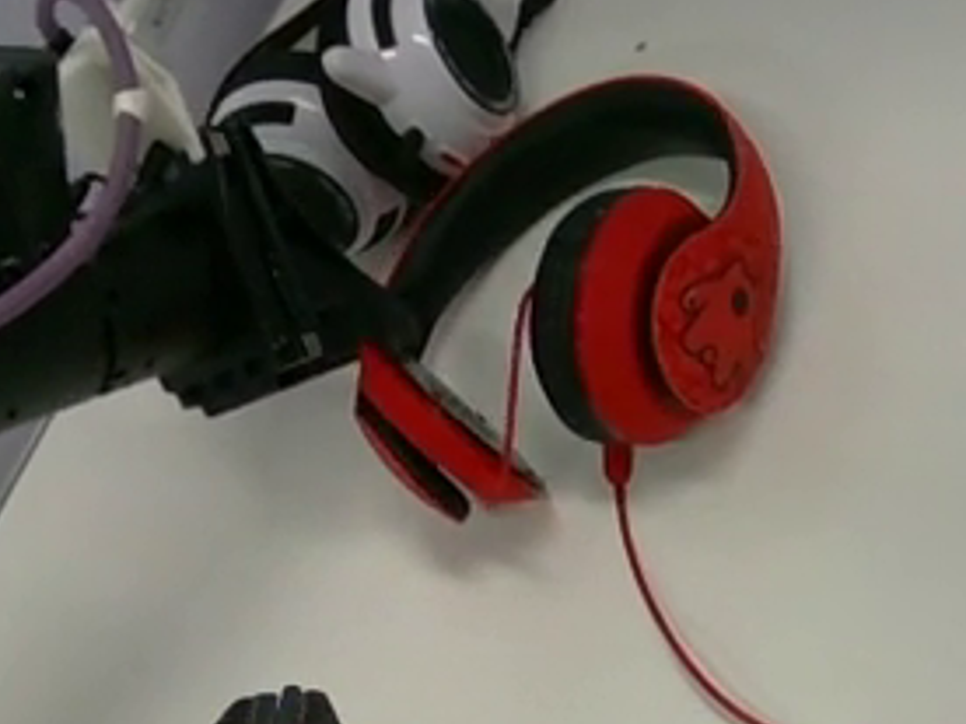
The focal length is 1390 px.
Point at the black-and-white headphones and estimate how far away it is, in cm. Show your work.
Position in the image: (379, 85)
Edge pixels: (301, 11), (451, 173)
Size in the image = sqrt((451 - 301)^2 + (173 - 11)^2) = 221 px
Real size: about 9.9 cm
Distance from the camera = focal length * real size / size in the image = 1390 * 9.9 / 221 = 62.3 cm
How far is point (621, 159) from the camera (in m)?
0.566
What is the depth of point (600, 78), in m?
0.610
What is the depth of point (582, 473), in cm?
51.9
